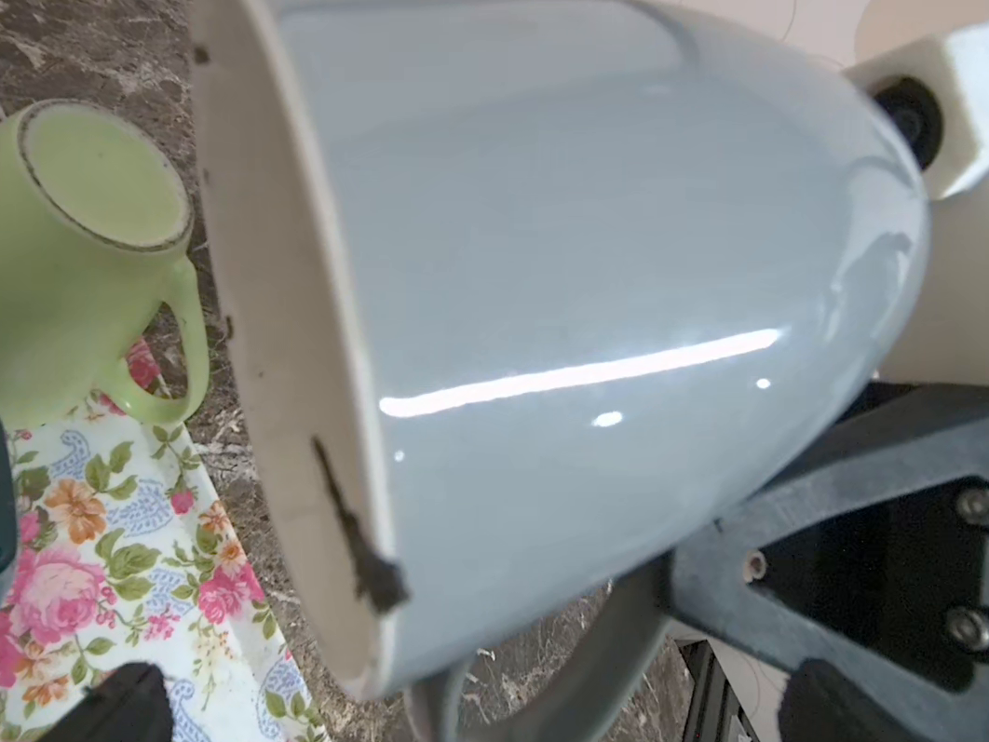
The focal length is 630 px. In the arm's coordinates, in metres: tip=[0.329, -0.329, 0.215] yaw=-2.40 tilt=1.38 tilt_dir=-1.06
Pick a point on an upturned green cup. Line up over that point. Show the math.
Upturned green cup: pixel (38, 267)
Spot straight below the gripper: (460, 707)
Error right in the picture ≈ -0.075 m
Error up in the picture ≈ 0.124 m
Picture right, in the arm's axes = (cos(yaw), sin(yaw)) = (cos(-2.40), sin(-2.40)) = (-0.737, -0.675)
Picture up, in the arm's axes = (-sin(yaw), cos(yaw)) = (0.675, -0.737)
Move = error right × picture right + error up × picture up = -0.075 × (-0.737, -0.675) + 0.124 × (0.675, -0.737) = (0.139, -0.041) m
Target = tip + move = (0.329, -0.329) + (0.139, -0.041) = (0.468, -0.370) m
Distance to move = √(0.139² + (-0.041)²) = 0.145 m
Already lined up (within 0.02 m)? 0.145 ≥ 0.02, so no
